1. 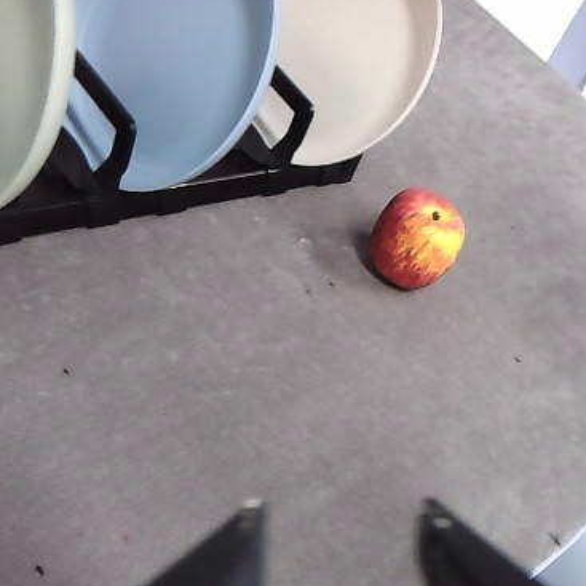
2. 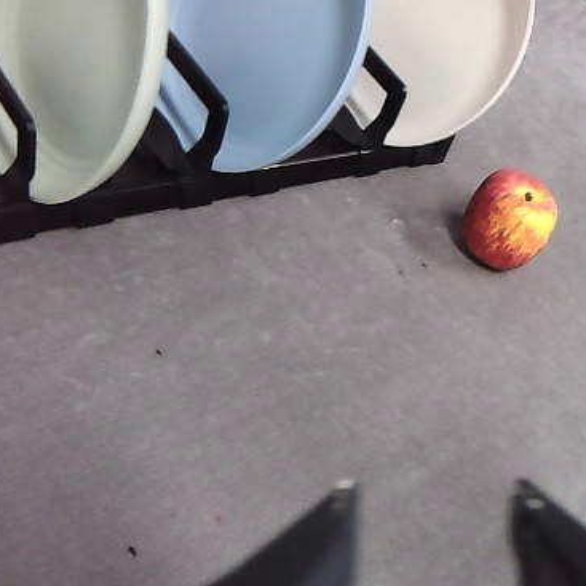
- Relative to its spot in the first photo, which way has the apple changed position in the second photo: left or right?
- Right.
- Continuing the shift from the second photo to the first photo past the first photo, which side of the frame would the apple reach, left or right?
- Left.
